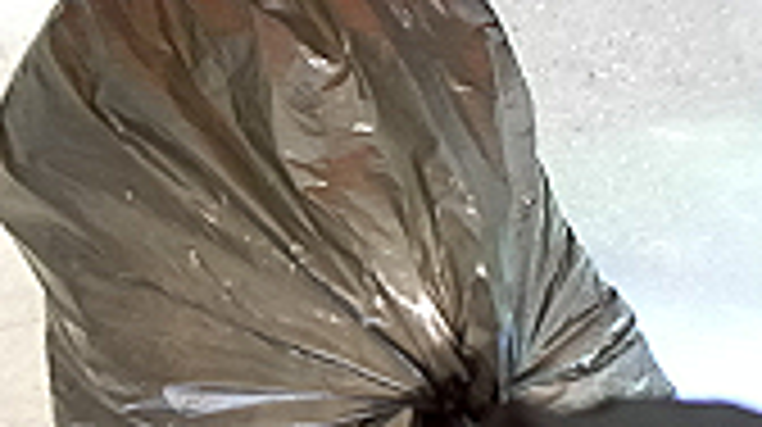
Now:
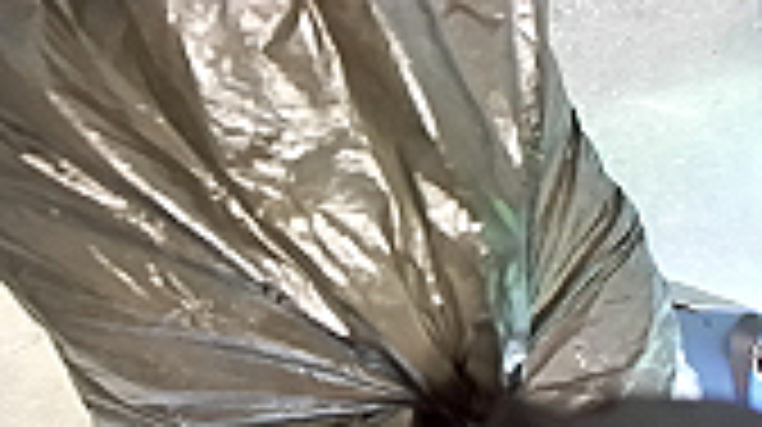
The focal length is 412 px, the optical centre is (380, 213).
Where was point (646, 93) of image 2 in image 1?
[674, 162]
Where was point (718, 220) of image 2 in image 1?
[735, 298]
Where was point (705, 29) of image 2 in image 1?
[738, 93]
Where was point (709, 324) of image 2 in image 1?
out of view
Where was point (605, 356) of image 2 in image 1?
out of view
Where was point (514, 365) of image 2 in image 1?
out of view
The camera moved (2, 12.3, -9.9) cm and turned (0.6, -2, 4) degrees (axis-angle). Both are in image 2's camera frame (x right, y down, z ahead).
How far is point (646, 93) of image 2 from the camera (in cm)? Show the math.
In image 1: (674, 162)
Lens distortion: small
With the camera's turn undone = (674, 162) rotated by (-0.6, 2, -4) degrees = (692, 144)
Disparity in y = 144 - 93 = 51 px
Pixels from centre = 144 - 213 = -69 px
Depth = (focal length * move down - pixels from centre * move ahead) / disparity = (412 * 12.3 - (-69) * (-9.9)) / 51 = (5067.6 - 683.1) / 51 = 4384.5 / 51 = 86.0 cm
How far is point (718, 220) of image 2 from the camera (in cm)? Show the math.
In image 1: (735, 298)
Lens distortion: small
With the camera's turn undone = (735, 298) rotated by (-0.6, 2, -4) degrees = (767, 279)
Disparity in y = 279 - 220 = 59 px
Pixels from centre = 279 - 213 = 66 px
Depth = (focal length * move down - pixels from centre * move ahead) / disparity = (412 * 12.3 - 66 * (-9.9)) / 59 = (5067.6 - (-653.4)) / 59 = 5721 / 59 = 97.0 cm
